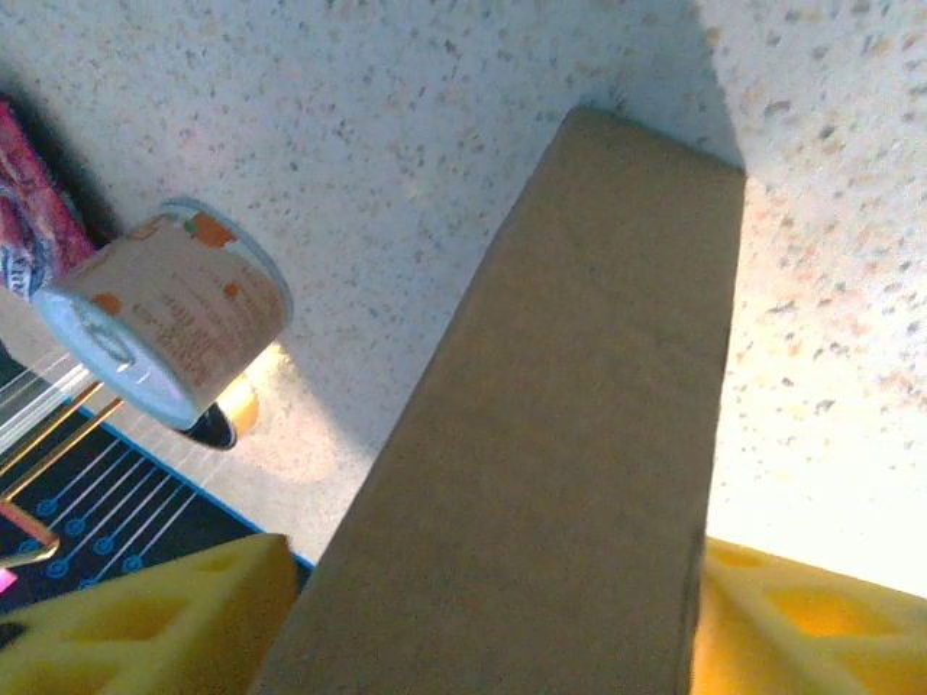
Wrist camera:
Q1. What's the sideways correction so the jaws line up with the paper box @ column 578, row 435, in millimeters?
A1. 13 millimeters to the right

